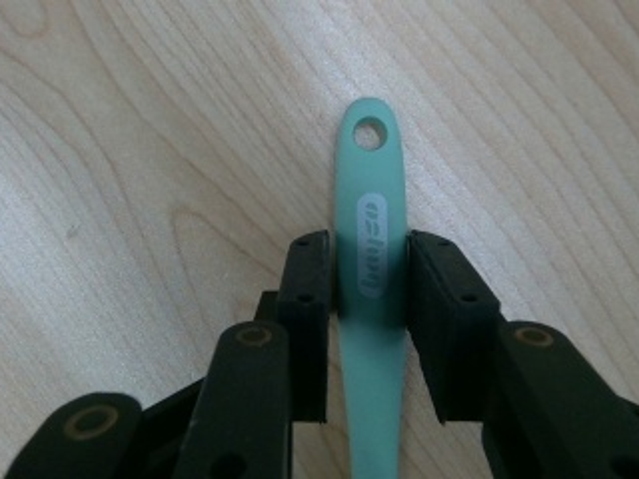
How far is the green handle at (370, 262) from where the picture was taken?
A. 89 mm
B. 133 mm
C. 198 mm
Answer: A
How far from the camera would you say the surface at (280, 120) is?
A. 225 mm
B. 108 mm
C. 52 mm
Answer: B
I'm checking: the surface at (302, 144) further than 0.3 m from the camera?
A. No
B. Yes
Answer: A
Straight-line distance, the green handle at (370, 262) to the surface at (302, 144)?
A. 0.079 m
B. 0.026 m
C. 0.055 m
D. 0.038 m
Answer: D
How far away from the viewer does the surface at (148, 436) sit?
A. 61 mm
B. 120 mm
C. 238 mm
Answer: A
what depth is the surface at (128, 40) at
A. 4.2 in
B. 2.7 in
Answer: A
